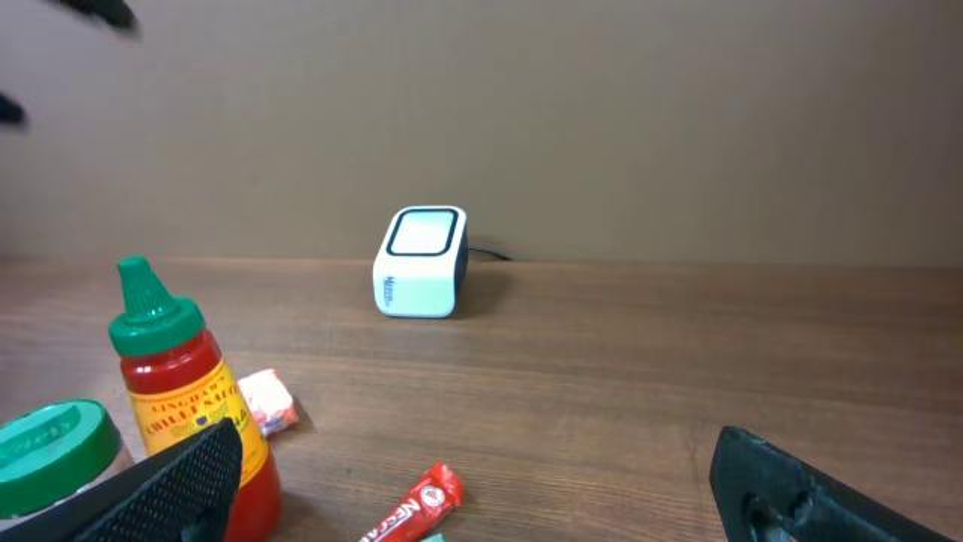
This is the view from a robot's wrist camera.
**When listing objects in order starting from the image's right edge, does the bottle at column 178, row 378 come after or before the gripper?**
after

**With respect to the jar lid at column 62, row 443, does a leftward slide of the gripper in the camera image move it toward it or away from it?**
toward it

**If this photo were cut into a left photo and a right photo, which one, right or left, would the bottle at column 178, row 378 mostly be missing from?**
right

